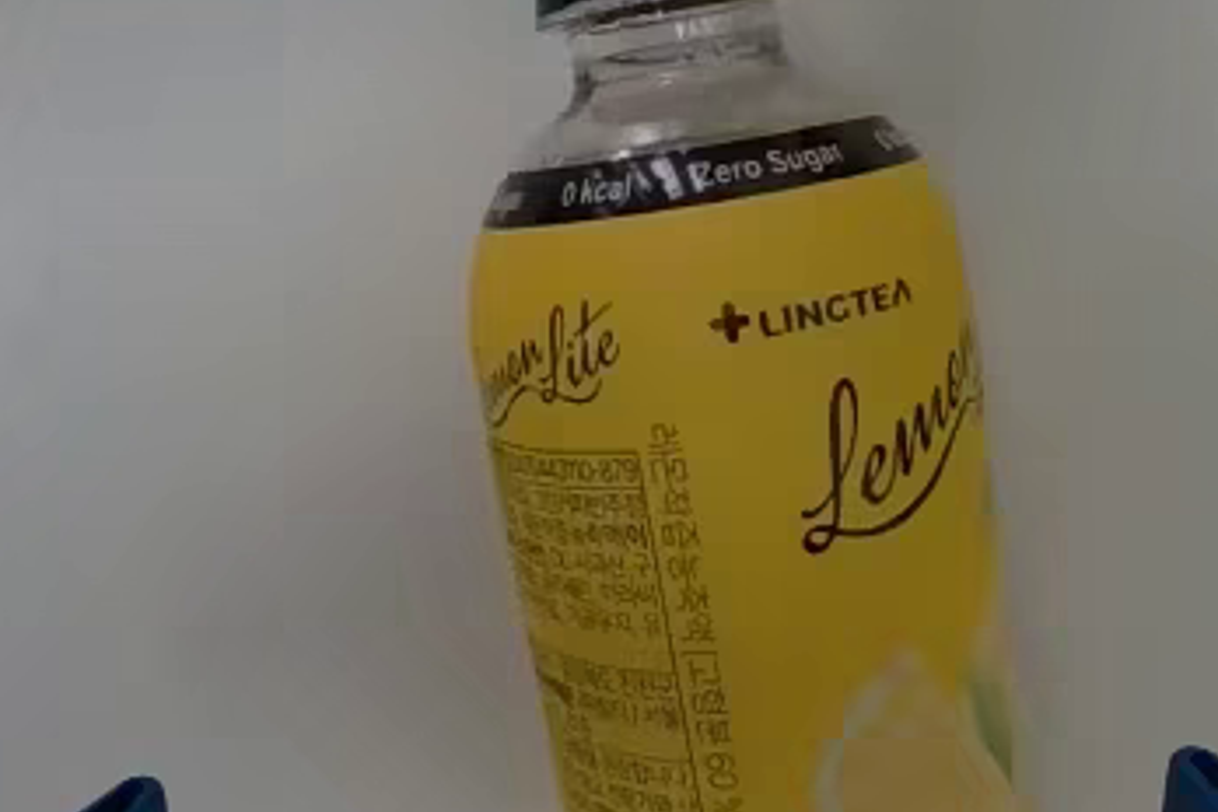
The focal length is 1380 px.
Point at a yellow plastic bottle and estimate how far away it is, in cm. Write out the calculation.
Pixel: (768, 750)
Edges: (528, 653), (994, 575)
Size in pixels = sqrt((994 - 528)^2 + (653 - 575)^2) = 472 px
True size: about 5.8 cm
Depth = focal length * true size / size in pixels = 1380 * 5.8 / 472 = 17.0 cm
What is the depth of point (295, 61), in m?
0.20
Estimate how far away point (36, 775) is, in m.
0.21
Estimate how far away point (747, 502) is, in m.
0.15
